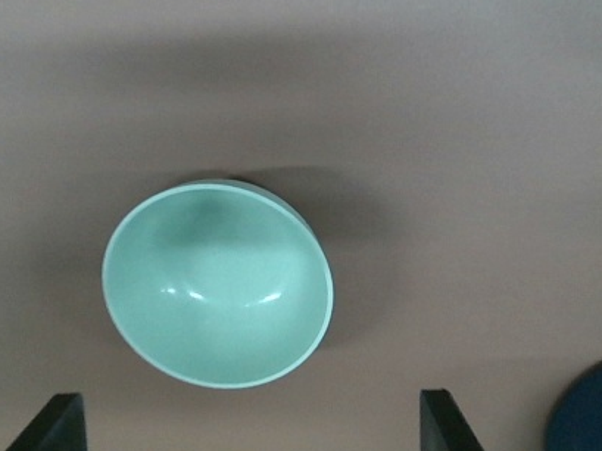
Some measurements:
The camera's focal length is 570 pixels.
Q1. Is the green bowl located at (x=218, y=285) right of the gripper or left of it?
A1. Left.

Q2. What's the approach distance from the fingertips to the green bowl?
A2. Approximately 21.3 cm.

